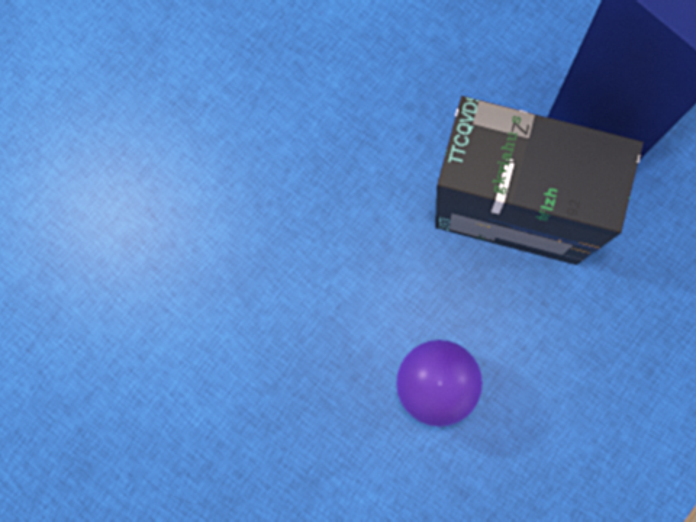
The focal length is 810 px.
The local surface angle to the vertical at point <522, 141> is 90°.
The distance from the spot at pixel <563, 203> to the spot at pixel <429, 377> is 16.8 centimetres.
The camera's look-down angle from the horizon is 80°.
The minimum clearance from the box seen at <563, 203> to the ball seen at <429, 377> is 8.9 centimetres.
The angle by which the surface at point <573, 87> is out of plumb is 0°.
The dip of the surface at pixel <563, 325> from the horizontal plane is 0°.
